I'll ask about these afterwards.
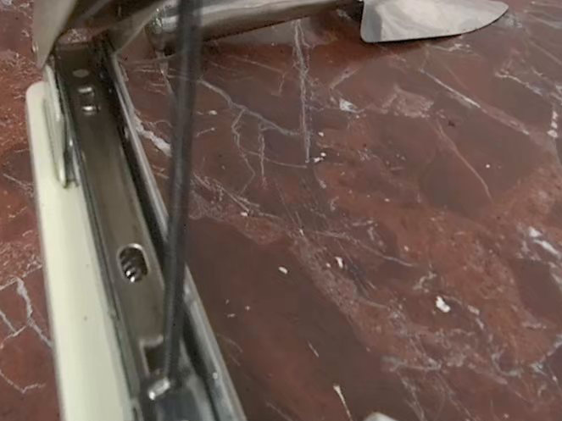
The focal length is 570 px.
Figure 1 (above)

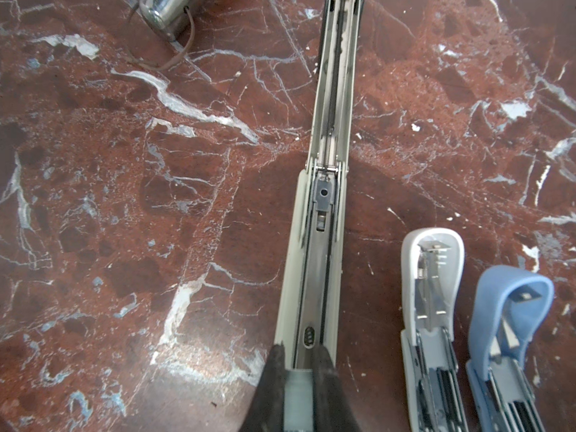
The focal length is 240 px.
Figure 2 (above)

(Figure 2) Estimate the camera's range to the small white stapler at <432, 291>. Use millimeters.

126 millimeters.

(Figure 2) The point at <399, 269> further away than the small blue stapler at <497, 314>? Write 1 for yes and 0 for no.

1

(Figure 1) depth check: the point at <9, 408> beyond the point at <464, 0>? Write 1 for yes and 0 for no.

0

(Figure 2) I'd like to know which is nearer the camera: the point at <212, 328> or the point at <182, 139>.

The point at <212, 328> is nearer the lens.

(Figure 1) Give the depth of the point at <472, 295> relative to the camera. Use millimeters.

260 millimeters, roughly.

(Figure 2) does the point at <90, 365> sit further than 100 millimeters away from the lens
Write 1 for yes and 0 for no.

1

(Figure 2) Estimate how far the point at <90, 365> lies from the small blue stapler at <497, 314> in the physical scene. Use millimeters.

216 millimeters

